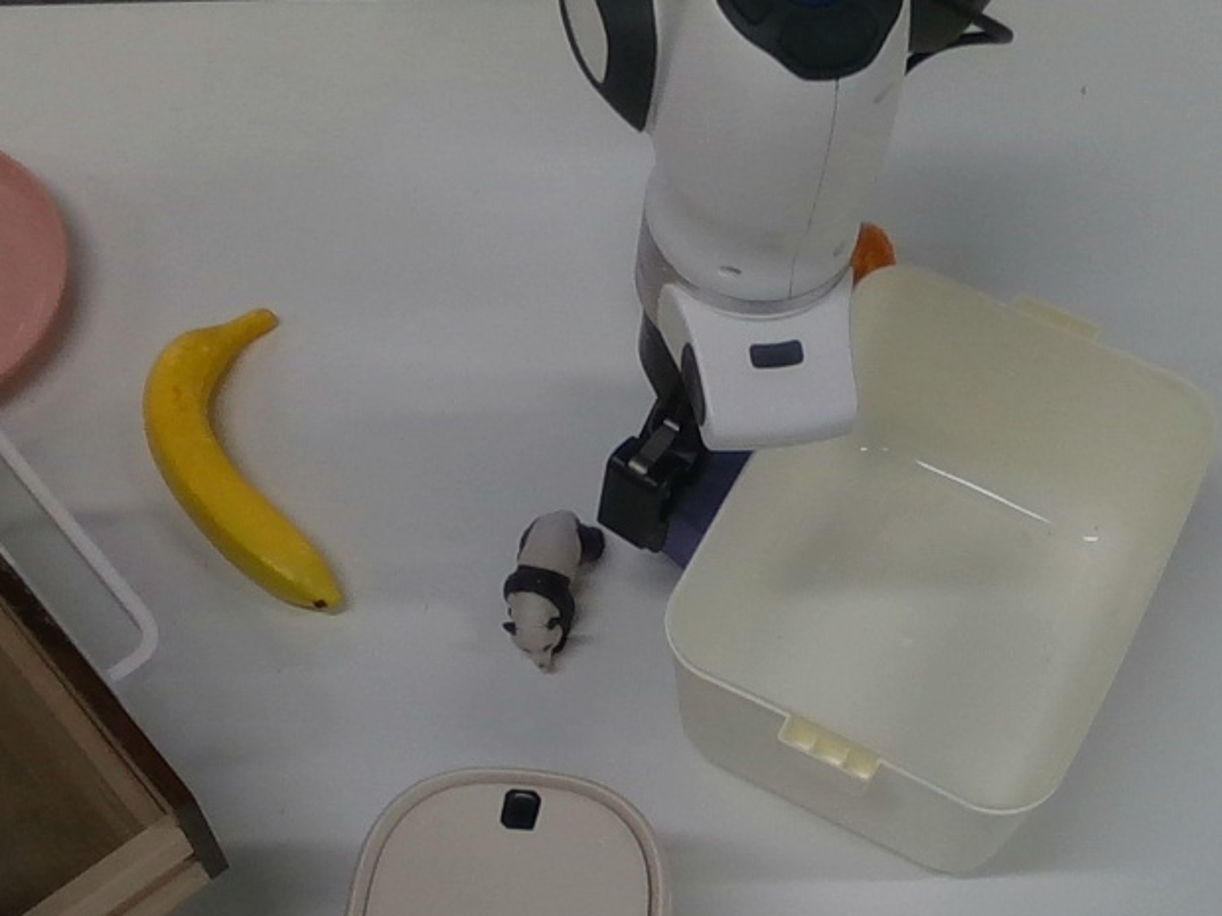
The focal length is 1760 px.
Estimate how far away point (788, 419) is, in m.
0.699
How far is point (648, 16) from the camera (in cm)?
63.9
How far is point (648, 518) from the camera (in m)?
0.813
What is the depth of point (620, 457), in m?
0.790
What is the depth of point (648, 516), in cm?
80.9
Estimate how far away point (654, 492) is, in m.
0.791
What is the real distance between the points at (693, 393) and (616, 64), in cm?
13.1
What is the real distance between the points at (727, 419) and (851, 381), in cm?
5.4
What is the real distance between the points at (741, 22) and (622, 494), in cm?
26.7
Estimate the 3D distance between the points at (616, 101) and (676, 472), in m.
0.202
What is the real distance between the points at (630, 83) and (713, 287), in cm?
8.3
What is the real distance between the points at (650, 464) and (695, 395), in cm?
8.3
